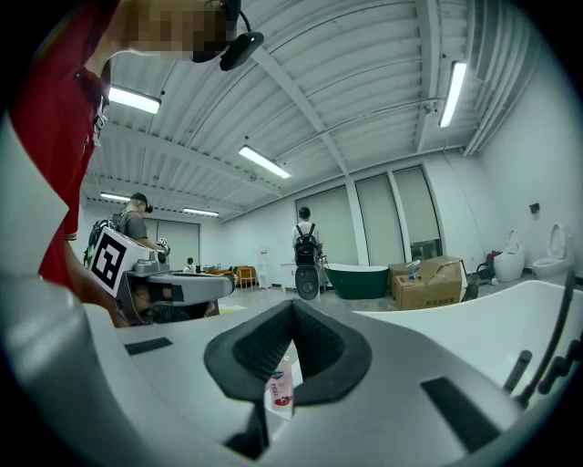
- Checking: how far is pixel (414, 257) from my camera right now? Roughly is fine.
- 2.4 m
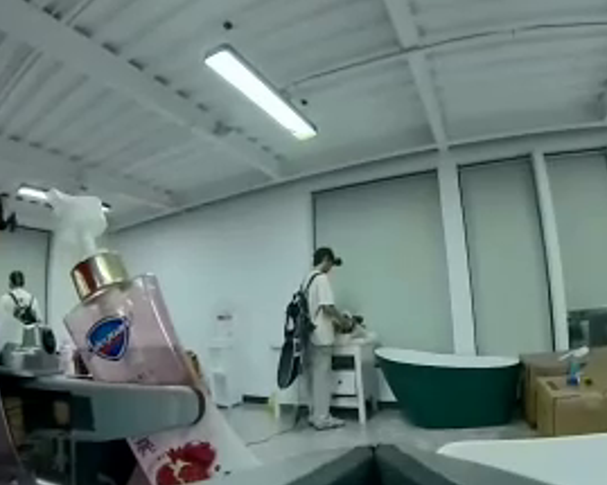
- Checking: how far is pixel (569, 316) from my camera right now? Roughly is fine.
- 2.7 m
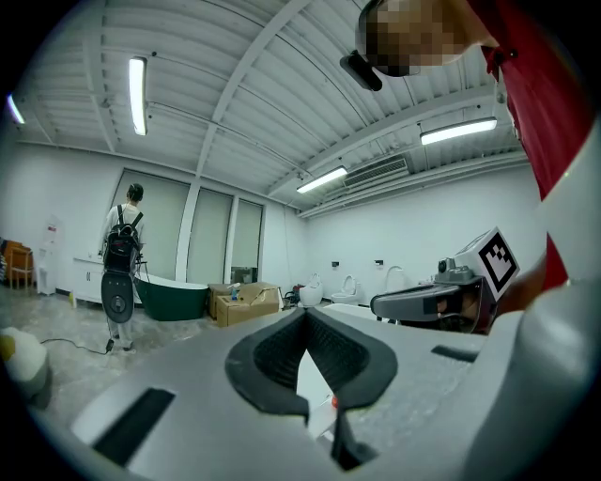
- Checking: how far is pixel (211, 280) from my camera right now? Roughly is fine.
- 2.8 m
